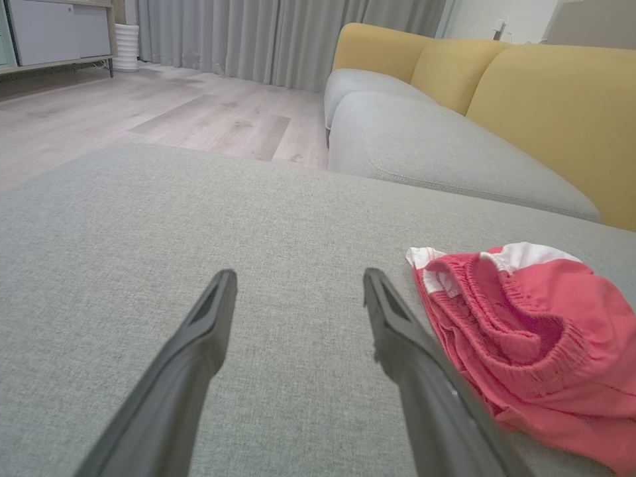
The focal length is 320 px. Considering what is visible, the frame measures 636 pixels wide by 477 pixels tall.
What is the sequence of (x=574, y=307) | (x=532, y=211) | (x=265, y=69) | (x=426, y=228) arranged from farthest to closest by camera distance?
(x=265, y=69) → (x=532, y=211) → (x=426, y=228) → (x=574, y=307)

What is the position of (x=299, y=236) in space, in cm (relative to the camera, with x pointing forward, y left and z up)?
(30.0, 1.8, 0.2)

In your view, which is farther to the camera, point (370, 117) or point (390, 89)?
point (390, 89)

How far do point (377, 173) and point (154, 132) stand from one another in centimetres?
136.9

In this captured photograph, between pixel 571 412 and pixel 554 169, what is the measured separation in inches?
38.83

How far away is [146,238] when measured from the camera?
0.262 metres

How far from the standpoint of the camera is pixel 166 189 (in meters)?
0.340

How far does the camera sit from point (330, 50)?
3408 mm

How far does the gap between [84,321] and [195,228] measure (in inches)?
4.68

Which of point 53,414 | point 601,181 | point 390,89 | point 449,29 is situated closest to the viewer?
point 53,414

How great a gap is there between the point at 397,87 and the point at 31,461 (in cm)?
205.6

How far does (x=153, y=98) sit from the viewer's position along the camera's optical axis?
218.3 centimetres

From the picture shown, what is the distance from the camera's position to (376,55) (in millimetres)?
2621

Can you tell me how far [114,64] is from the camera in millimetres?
2689

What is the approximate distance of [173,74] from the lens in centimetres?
308.3

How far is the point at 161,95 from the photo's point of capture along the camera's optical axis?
2.291 meters

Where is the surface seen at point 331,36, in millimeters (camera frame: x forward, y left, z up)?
(3345, -134, 2056)

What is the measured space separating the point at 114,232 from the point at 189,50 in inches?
155.55

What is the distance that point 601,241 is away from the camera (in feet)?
1.406

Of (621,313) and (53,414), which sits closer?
(53,414)

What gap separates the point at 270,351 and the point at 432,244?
0.203 metres

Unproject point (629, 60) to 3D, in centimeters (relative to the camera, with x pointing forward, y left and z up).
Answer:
(82.1, -77.8, 44.5)

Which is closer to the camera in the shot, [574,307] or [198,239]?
[574,307]
